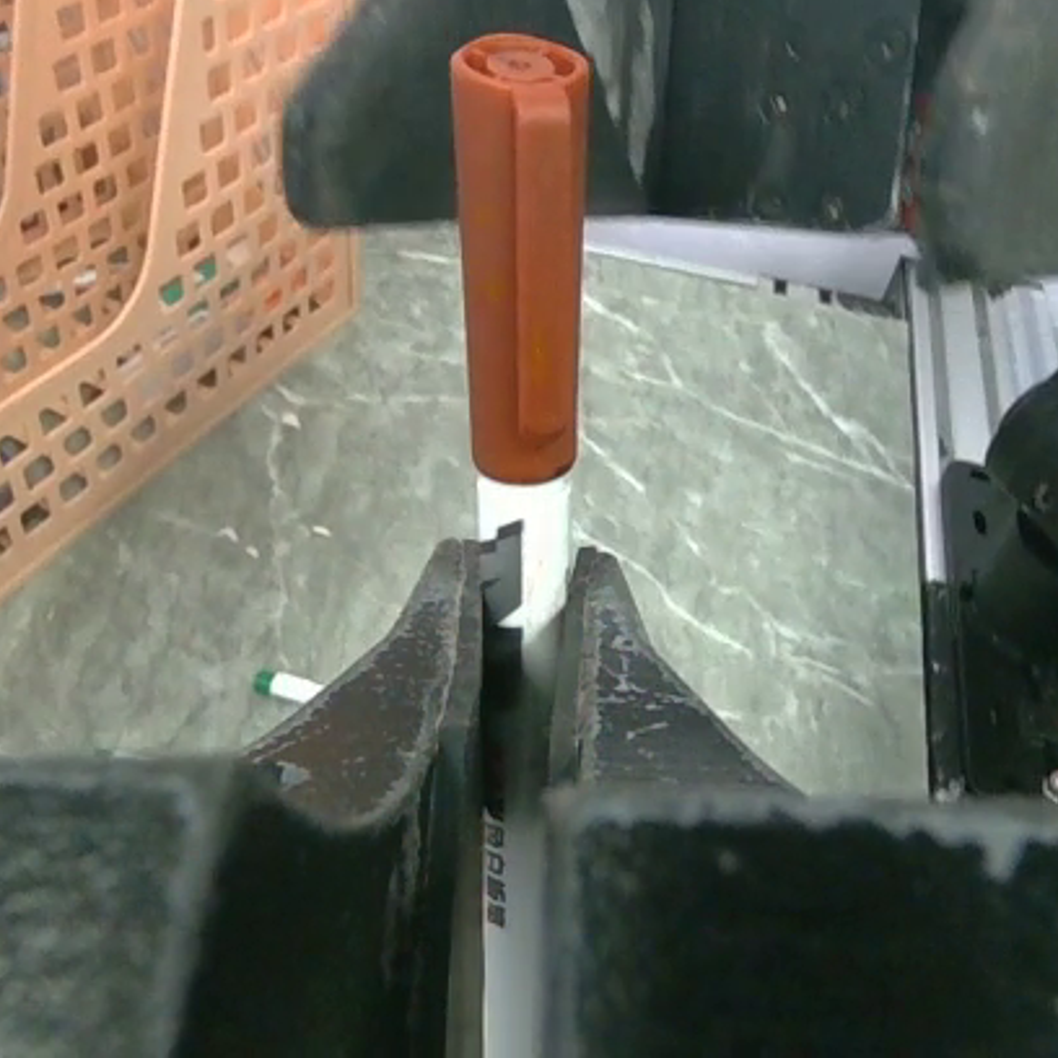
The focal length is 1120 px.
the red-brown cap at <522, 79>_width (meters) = 0.01
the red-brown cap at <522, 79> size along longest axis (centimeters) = 4
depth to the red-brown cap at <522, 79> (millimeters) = 95
